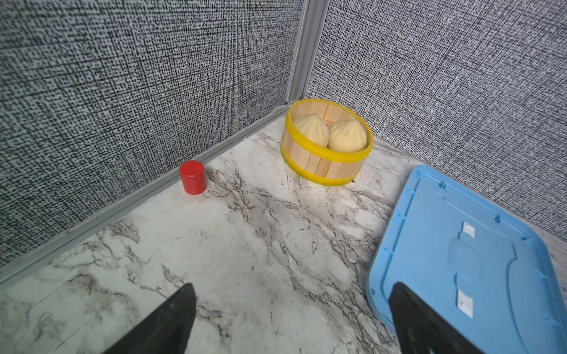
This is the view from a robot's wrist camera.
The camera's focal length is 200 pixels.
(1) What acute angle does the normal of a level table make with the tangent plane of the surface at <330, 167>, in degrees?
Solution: 1
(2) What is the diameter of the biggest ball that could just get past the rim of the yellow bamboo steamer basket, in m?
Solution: 0.152
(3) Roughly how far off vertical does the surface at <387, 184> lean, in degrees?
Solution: 90
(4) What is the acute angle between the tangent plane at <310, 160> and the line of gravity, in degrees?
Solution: 1
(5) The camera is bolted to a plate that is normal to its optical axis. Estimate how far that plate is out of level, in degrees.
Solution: 44
